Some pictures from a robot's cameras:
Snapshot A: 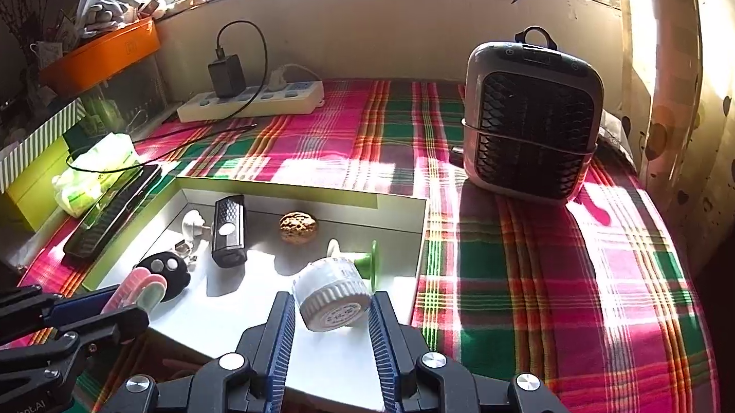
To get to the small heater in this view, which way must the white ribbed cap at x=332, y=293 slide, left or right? right
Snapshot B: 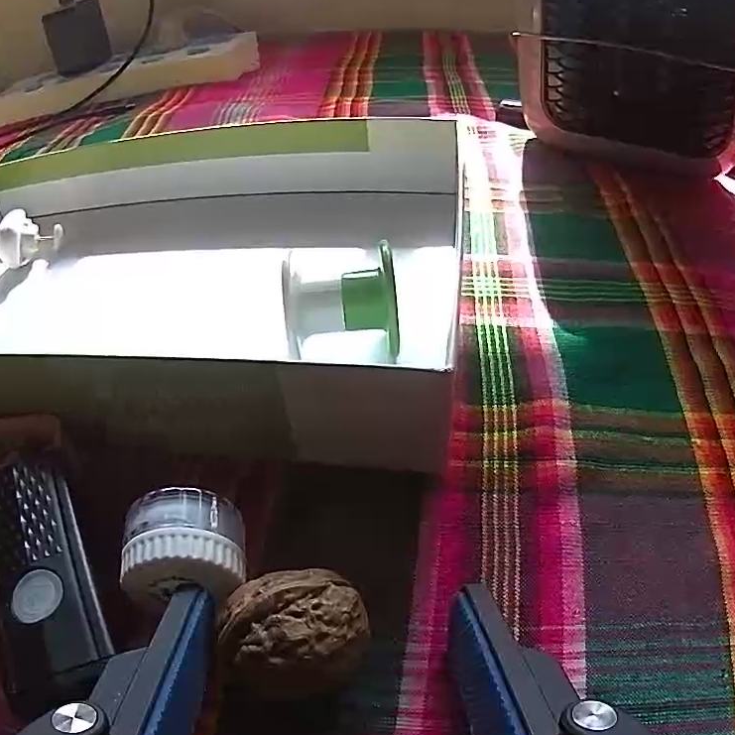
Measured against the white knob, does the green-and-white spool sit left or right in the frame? right
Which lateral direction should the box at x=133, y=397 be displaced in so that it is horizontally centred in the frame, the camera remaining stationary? right
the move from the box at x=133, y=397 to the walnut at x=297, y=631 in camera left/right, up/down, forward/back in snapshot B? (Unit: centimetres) right by 4.3 centimeters / down by 4.6 centimeters / back by 3.9 centimeters
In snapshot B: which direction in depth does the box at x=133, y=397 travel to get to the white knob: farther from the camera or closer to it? farther
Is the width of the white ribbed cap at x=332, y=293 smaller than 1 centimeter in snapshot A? no
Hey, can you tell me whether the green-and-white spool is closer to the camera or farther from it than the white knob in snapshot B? closer
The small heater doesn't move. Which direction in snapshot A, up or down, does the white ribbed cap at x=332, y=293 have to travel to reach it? up
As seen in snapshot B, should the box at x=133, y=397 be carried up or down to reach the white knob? up
